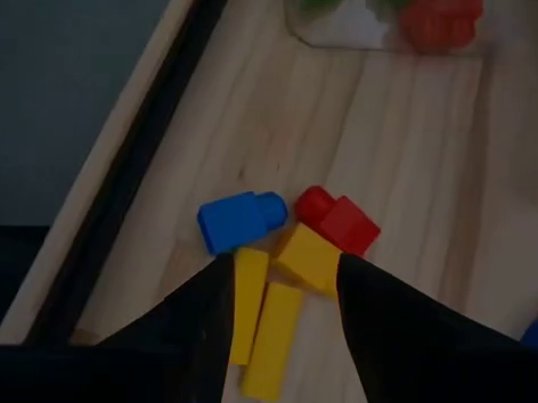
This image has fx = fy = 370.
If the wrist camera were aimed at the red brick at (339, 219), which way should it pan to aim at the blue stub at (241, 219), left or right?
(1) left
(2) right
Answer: 1
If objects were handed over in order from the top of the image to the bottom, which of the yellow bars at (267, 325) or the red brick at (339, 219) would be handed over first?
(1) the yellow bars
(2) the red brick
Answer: 2
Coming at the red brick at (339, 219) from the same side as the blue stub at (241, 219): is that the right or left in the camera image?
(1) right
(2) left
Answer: 2
